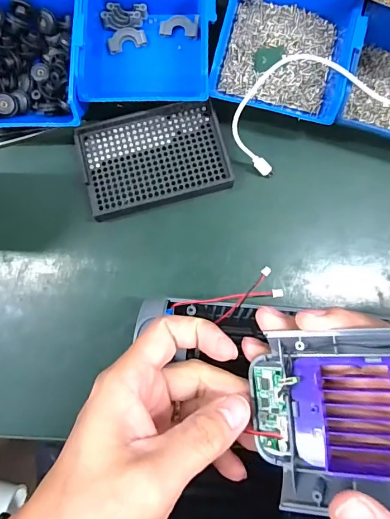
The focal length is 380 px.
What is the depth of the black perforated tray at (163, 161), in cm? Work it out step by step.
Opposite edges: (84, 175), (223, 140)
Real size ≈ 13.6 cm
Size in the image = √((223 - 84)² + (175 - 140)²) = 143 px
Depth = focal length · real size / size in the image = 380 · 13.6 / 143 = 36.1 cm
